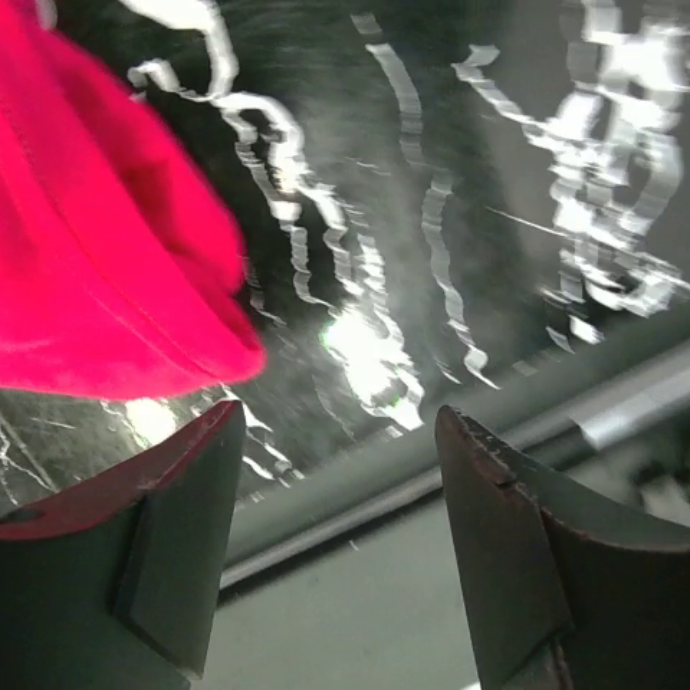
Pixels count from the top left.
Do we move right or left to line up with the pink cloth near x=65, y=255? left
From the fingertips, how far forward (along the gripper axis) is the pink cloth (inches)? 1.5 inches
